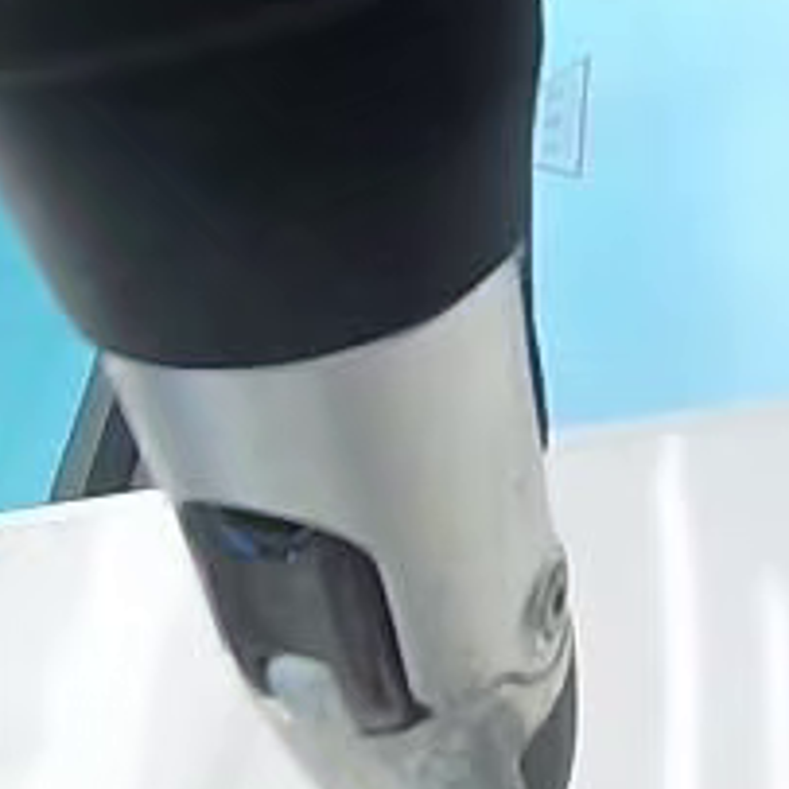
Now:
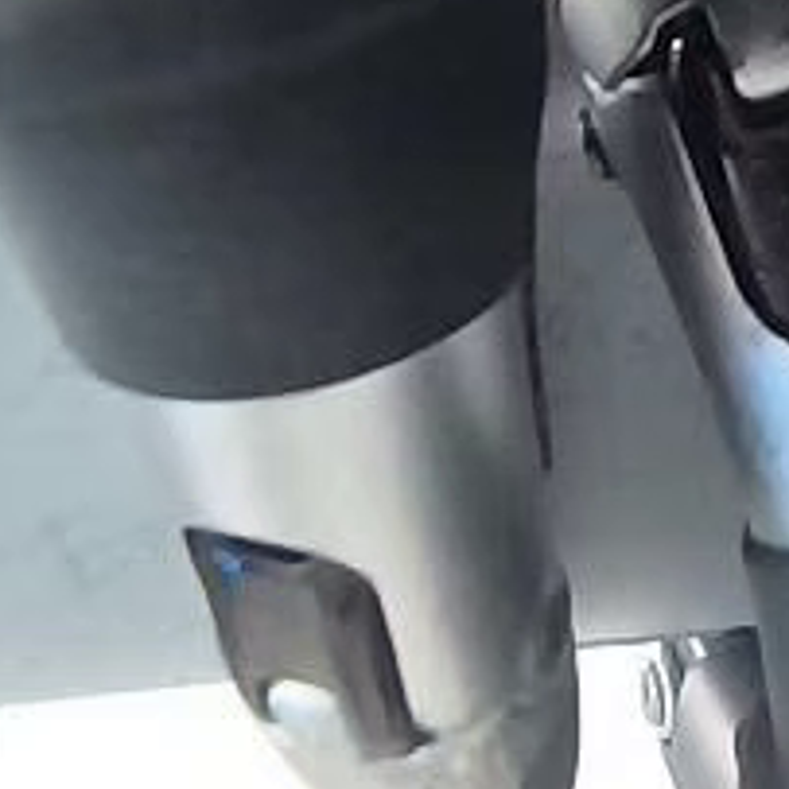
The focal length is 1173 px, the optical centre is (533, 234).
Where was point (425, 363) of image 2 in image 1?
moved
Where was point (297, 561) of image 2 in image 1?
moved
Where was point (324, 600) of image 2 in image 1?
moved
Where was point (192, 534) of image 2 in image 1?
on the gripper
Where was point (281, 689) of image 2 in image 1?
on the gripper
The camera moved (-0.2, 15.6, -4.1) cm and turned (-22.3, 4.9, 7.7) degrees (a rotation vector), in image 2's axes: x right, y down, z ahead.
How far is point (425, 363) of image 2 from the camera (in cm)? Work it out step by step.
Match in image 1: it moved, so can't triangulate
Depth by eye ≈ 6.1 cm
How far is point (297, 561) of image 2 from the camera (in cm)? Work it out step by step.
Match in image 1: it moved, so can't triangulate
Depth by eye ≈ 6.3 cm
